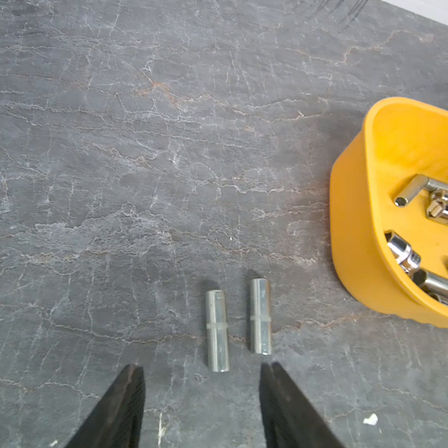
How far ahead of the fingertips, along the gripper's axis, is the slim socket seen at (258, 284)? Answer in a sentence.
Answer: For the fingertips to be even with the slim socket seen at (258, 284), the arm must advance 9 centimeters.
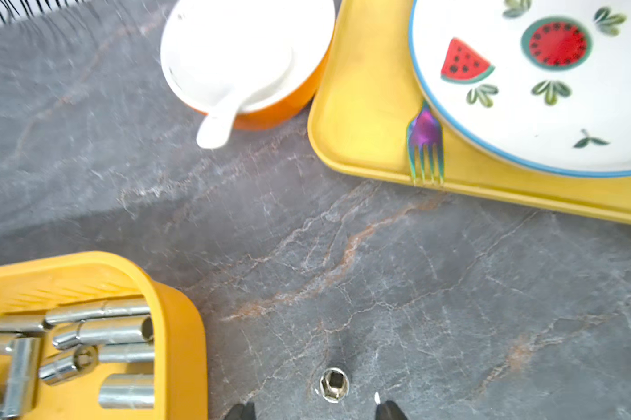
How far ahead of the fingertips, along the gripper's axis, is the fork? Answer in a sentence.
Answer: For the fingertips to be even with the fork, the arm must advance 16 centimeters.
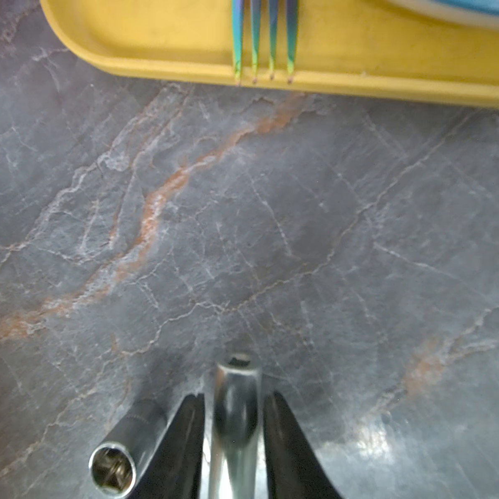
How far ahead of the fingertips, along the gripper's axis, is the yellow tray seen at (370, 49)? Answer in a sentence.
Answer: For the fingertips to be even with the yellow tray seen at (370, 49), the arm must advance 5 centimeters.
